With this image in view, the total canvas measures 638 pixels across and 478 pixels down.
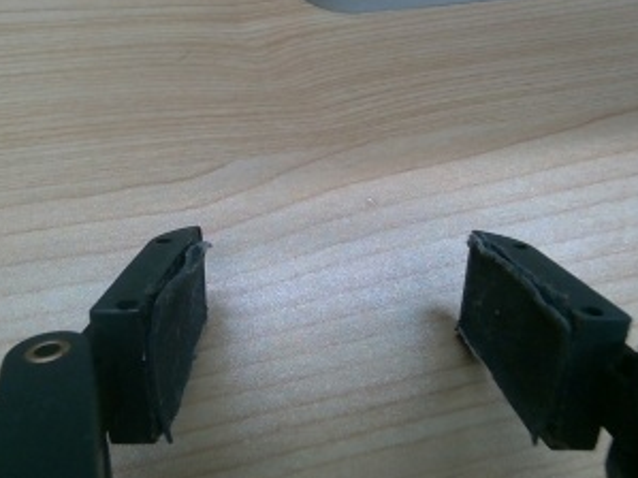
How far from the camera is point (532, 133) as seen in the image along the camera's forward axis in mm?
142

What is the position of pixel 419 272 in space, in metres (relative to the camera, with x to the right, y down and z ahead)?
(0.025, 0.008, 0.116)

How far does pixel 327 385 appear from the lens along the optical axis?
0.332ft

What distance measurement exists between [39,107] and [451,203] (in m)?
0.12

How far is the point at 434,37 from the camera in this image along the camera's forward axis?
162 millimetres

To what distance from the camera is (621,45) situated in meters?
0.17

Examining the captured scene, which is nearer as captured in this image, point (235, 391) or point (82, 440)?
point (82, 440)

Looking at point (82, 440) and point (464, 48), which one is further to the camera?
point (464, 48)

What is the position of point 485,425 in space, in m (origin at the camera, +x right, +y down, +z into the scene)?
(0.035, 0.039, 0.099)

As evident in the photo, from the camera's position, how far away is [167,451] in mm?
92

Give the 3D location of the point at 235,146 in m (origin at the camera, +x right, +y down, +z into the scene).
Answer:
(-0.024, -0.027, 0.133)

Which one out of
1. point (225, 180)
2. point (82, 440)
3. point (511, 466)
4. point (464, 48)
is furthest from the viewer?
point (464, 48)

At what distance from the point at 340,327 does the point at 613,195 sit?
86 millimetres

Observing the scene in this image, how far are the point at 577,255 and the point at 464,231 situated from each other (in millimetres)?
29

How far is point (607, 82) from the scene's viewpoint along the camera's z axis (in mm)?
155

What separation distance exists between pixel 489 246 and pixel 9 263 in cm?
11.1

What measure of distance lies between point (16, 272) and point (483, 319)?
0.11 m

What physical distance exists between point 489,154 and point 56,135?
0.415 feet

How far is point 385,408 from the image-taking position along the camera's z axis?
10.0cm

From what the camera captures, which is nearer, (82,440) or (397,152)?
(82,440)

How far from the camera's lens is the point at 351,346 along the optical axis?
10.6 centimetres

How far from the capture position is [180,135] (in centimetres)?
13.3

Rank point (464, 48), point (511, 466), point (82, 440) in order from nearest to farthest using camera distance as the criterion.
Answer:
point (82, 440) < point (511, 466) < point (464, 48)
